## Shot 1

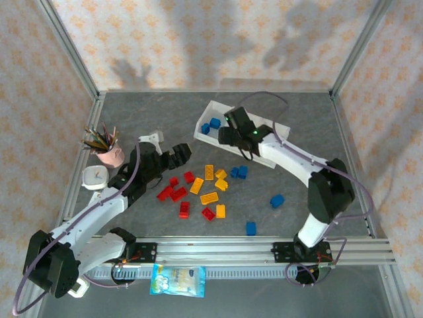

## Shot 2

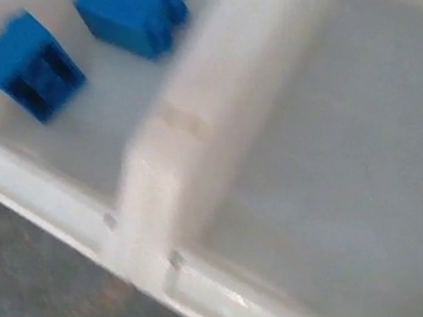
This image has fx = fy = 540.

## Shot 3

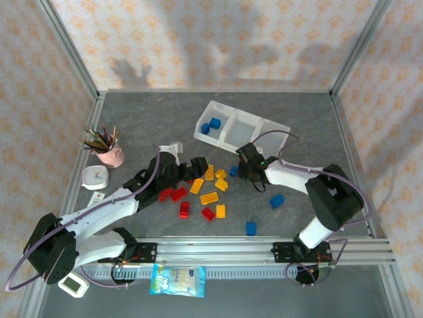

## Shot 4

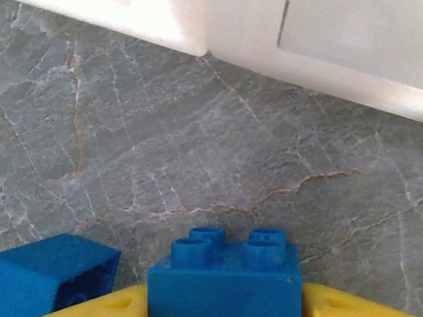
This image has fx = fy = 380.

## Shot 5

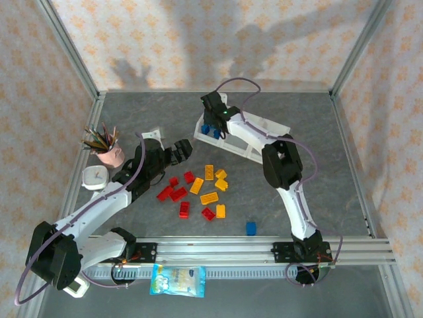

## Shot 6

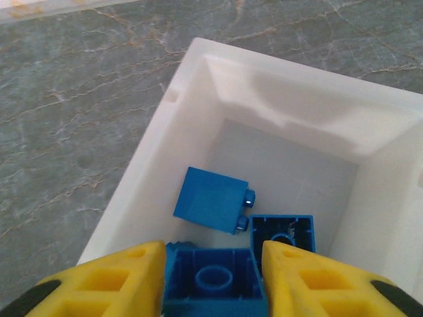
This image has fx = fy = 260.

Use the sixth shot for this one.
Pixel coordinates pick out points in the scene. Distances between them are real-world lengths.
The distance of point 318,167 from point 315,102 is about 6.1 cm.
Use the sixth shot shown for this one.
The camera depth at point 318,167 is 17.7 cm.
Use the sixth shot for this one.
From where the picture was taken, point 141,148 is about 12.2 cm away.
